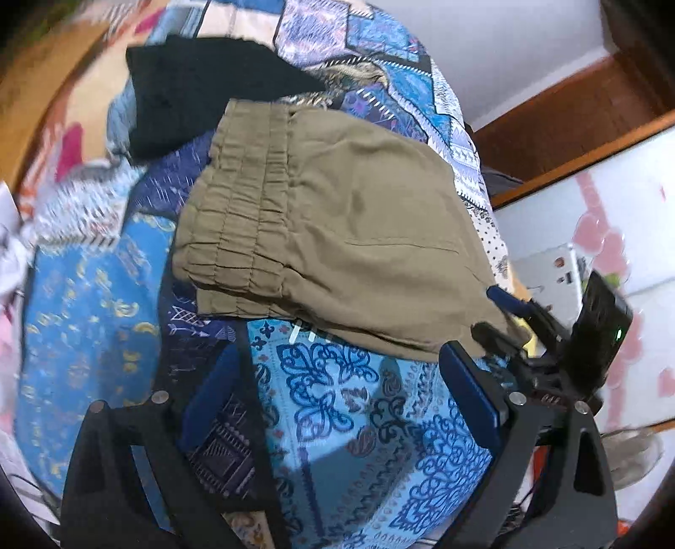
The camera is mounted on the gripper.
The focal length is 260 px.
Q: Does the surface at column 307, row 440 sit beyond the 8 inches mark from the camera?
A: no
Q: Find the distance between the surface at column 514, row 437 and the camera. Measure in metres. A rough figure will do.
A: Roughly 0.05 metres.
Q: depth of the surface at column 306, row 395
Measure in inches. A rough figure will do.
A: The camera is 4 inches from the surface at column 306, row 395.
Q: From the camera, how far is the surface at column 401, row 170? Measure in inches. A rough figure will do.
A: About 8 inches.
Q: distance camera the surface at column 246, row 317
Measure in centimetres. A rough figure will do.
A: I'd estimate 12 centimetres.
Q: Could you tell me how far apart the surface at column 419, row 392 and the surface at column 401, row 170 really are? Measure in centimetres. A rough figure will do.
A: That's roughly 17 centimetres.
